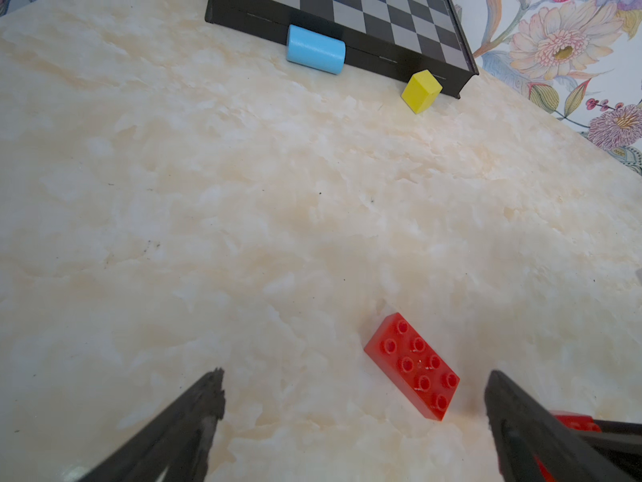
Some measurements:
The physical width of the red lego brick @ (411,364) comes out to 34 mm.
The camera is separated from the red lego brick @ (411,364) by 181 mm.
